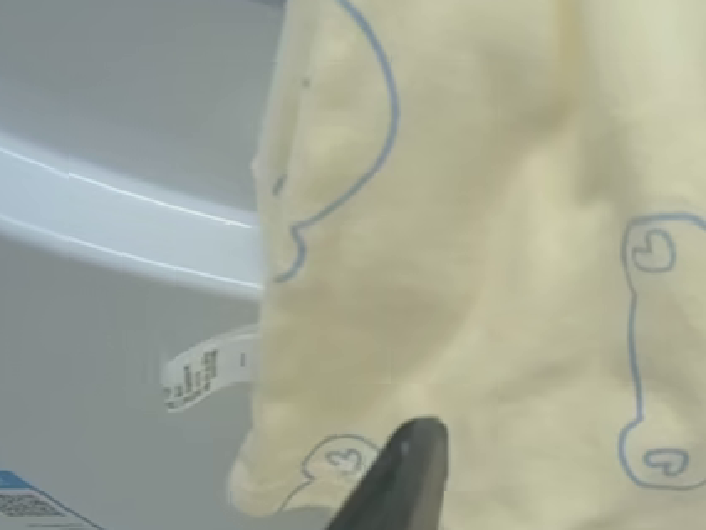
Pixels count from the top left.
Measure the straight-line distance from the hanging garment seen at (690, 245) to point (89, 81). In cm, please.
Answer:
12.4 cm
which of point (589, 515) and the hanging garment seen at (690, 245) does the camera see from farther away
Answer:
Point (589, 515)
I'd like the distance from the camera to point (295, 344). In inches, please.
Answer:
7.1 in
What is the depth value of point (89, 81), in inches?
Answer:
7.4 in
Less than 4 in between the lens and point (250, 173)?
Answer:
No
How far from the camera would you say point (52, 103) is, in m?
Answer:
0.193 m
